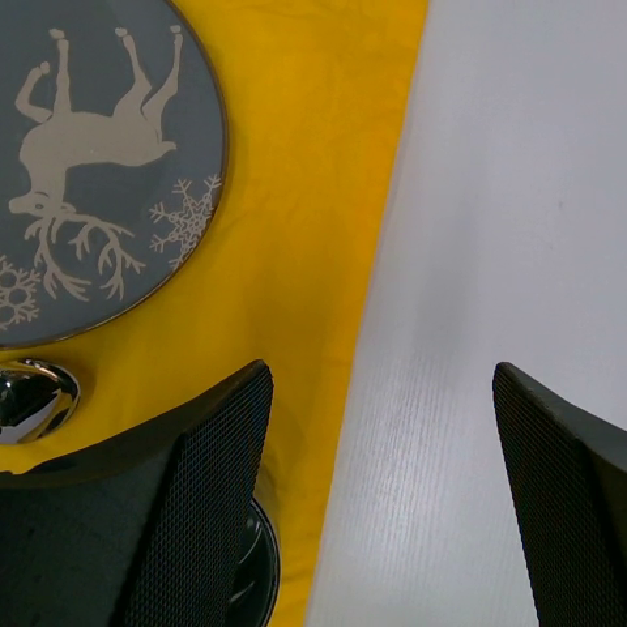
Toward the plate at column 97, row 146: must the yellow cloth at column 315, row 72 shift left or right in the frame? Left.
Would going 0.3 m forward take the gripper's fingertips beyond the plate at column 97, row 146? Yep.
